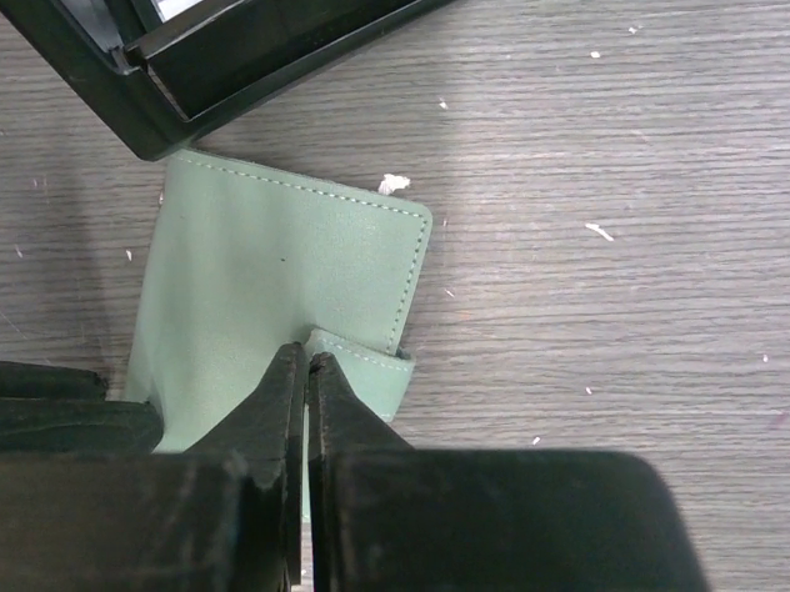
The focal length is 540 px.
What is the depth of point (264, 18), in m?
0.114
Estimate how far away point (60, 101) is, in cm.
15.7
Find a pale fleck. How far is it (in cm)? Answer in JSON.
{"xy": [394, 182], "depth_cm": 16.1}
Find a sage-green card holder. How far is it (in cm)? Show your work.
Pixel: (288, 251)
Opposite edges: (142, 294), (398, 342)
Size in the image = sqrt((398 - 142)^2 + (342 - 294)^2) = 260 px
Physical size: about 7.9 cm
Distance = focal length * physical size / size in the image = 540 * 7.9 / 260 = 16.4 cm
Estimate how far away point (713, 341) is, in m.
0.171
